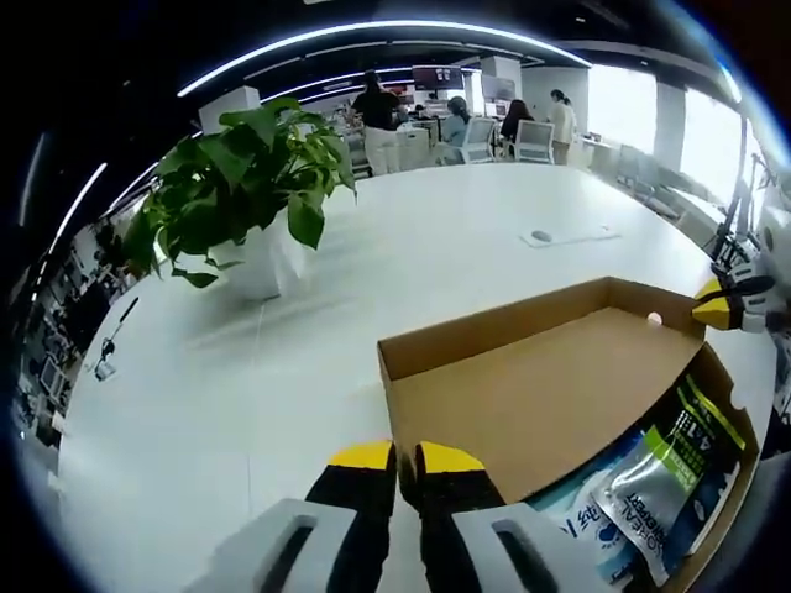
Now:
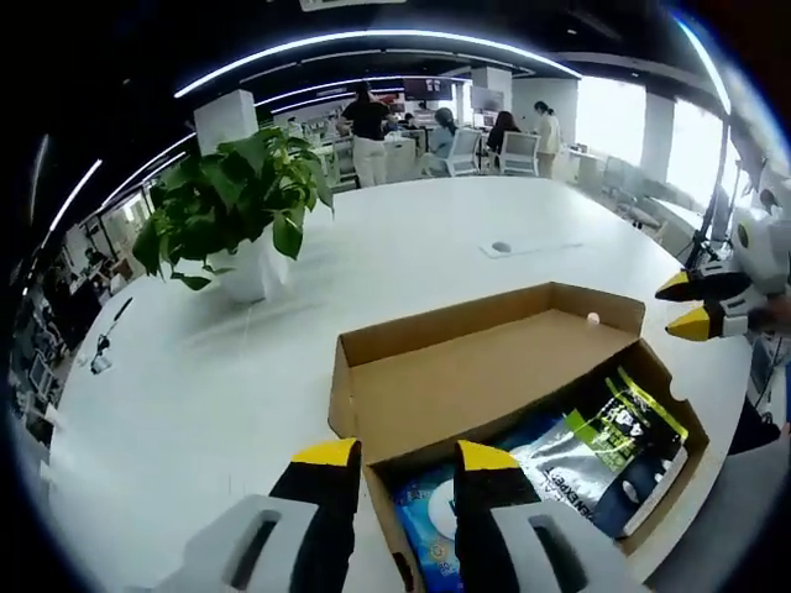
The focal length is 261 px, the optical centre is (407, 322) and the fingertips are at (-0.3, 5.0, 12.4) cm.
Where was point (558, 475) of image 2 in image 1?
[638, 501]
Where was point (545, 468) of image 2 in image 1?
[626, 495]
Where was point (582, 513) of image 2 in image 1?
[658, 538]
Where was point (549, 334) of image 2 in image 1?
[612, 336]
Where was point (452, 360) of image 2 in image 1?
[515, 367]
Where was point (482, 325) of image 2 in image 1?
[541, 326]
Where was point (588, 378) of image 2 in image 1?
[668, 392]
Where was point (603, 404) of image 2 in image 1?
[677, 418]
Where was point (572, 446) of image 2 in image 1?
[651, 467]
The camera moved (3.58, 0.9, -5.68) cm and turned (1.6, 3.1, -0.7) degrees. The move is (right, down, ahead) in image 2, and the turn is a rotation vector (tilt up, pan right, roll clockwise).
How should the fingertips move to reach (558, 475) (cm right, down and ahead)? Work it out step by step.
Same point in image 1: (638, 501)
Lens distortion: too large to triangulate
Depth by eye ≈ 15.4 cm
Right of the camera ≈ 11.8 cm
Down from the camera ≈ 12.0 cm
Offset = (right, down, depth) - fingertips = (11.8, 12.0, 15.4) - (-0.3, 5.0, 12.4) = (12.1, 7.0, 3.0) cm
Is that point where the fingertips would close? no
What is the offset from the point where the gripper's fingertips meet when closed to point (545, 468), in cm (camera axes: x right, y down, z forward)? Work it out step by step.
Same point in image 1: (626, 495)
Lens distortion: too large to triangulate
Depth by eye ≈ 16.2 cm
Right of the camera ≈ 10.9 cm
Down from the camera ≈ 11.6 cm
Offset = (right, down, depth) - fingertips = (10.9, 11.6, 16.2) - (-0.3, 5.0, 12.4) = (11.2, 6.6, 3.8) cm
Is that point where the fingertips would close? no
